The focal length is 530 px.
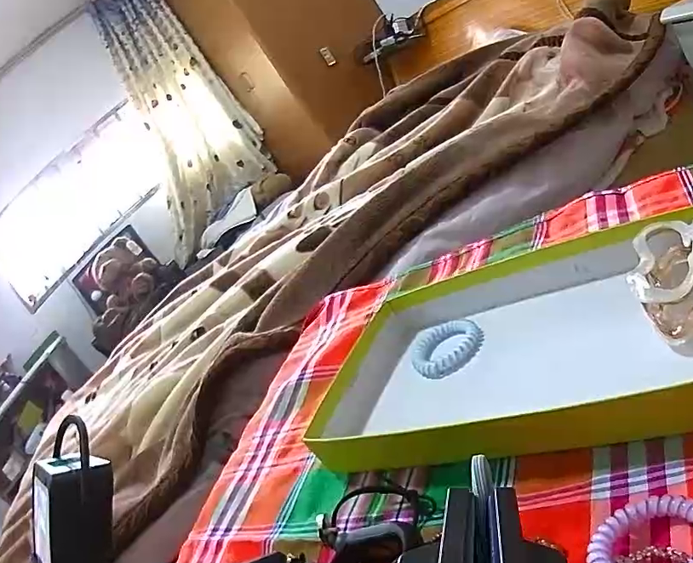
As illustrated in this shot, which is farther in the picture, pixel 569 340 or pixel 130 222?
pixel 130 222

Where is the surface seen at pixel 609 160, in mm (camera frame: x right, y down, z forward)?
(390, -202, 724)

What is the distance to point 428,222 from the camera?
2.265 feet

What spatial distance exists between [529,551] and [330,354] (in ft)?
1.282

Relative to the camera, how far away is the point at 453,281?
0.383 metres

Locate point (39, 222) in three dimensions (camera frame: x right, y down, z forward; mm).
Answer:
(-1673, -382, 2474)

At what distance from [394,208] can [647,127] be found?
1.533 ft

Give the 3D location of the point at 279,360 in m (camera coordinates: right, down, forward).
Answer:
(-0.085, 0.096, 0.654)

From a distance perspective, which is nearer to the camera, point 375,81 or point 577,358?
point 577,358

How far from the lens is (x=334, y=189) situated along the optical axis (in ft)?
4.102

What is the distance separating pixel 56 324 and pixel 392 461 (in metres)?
2.693

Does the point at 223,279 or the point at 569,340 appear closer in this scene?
the point at 569,340

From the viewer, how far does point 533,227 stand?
438mm

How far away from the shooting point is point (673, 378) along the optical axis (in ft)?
0.697

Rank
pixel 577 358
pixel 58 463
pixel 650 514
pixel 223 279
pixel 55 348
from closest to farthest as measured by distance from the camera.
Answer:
pixel 650 514 → pixel 58 463 → pixel 577 358 → pixel 223 279 → pixel 55 348

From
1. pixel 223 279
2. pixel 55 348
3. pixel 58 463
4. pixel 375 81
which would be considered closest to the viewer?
pixel 58 463

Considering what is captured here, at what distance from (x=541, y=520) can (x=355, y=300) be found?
1.169 feet

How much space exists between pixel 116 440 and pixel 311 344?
0.543 meters

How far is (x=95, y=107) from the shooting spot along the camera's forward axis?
249.8 cm

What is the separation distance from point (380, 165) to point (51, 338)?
2.119m

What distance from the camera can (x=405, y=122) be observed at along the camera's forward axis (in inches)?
55.54

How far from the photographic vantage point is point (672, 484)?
0.558 feet

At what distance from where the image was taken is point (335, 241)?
0.728m
